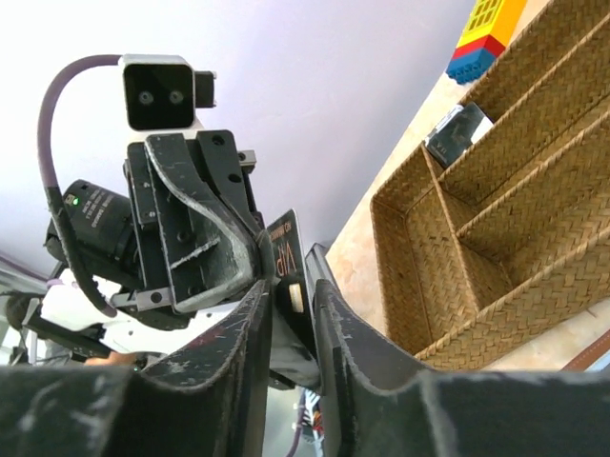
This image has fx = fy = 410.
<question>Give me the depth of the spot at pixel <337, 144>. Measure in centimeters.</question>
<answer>About 72.5cm from the camera.</answer>
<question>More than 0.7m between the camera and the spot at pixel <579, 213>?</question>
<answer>no</answer>
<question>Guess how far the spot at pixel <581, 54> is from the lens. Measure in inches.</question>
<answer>I'd estimate 13.3in.</answer>
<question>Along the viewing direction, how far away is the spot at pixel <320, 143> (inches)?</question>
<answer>28.3in, roughly.</answer>
